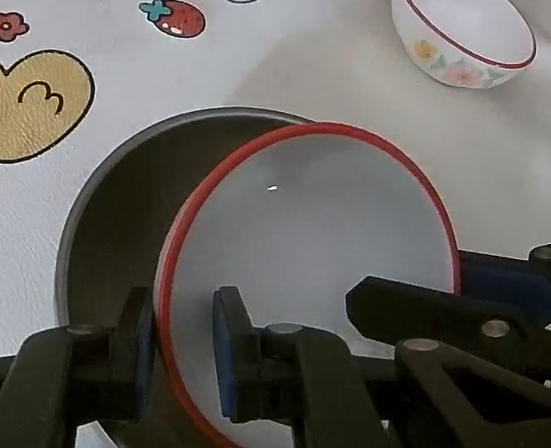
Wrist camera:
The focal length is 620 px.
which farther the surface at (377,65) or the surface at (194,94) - The surface at (377,65)
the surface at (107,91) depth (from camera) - 9.7 inches
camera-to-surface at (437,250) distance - 6.8 inches
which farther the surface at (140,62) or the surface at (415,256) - The surface at (140,62)
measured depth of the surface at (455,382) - 3.7 inches
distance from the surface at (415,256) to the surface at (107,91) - 5.7 inches
